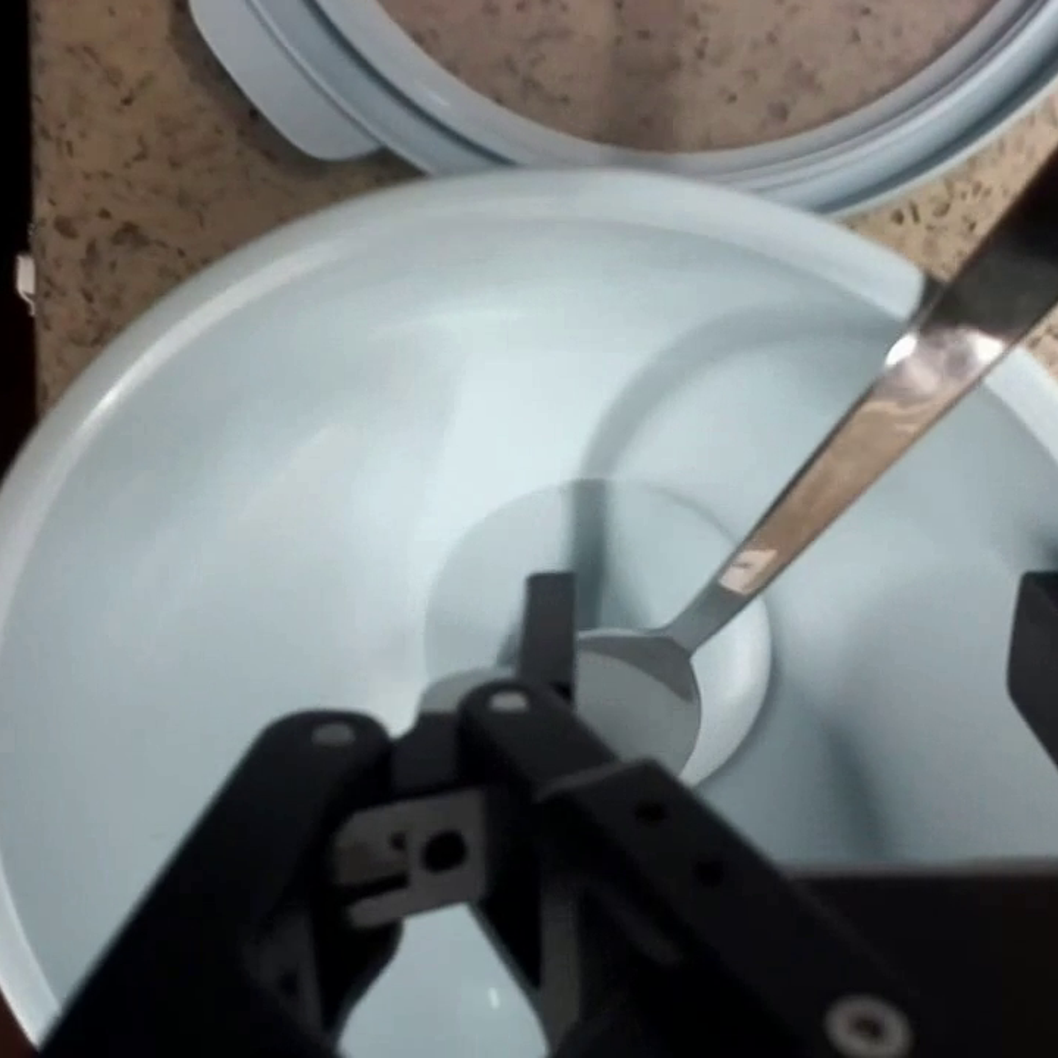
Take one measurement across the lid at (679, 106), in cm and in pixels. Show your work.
Physical span ≈ 14.3 cm
Edge pixels: (257, 106), (1026, 106)
Span in pixels = 1026 - 257 = 769 px
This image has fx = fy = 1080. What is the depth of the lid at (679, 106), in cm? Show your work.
Depth = focal length · physical span / span in pixels = 1080 · 14.3 / 769 = 20.1 cm
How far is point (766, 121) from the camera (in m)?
0.210
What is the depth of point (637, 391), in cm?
19.3
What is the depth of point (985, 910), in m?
0.093
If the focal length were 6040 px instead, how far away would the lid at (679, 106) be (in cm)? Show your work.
Depth = focal length · physical span / span in pixels = 6040 · 14.3 / 769 = 112.3 cm
